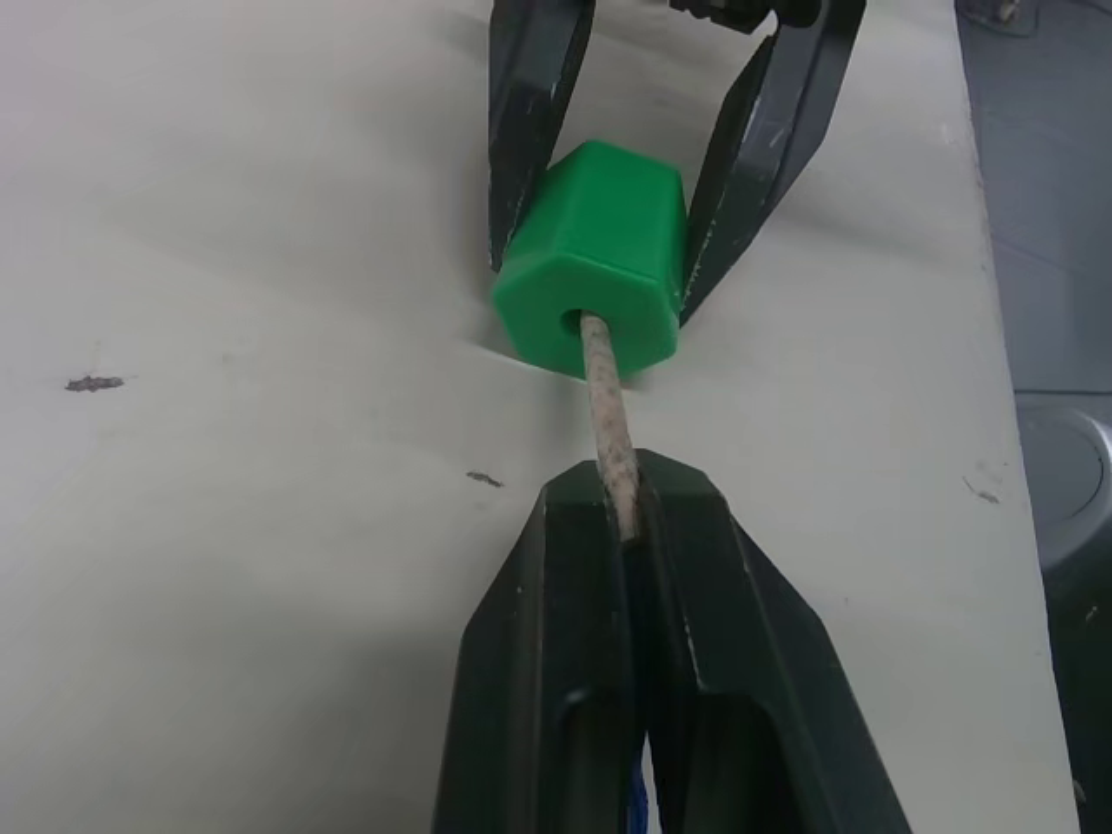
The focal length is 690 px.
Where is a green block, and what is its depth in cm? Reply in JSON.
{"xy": [596, 247], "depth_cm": 10.7}
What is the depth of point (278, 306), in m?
0.12
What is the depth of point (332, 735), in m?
0.09
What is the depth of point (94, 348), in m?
0.11
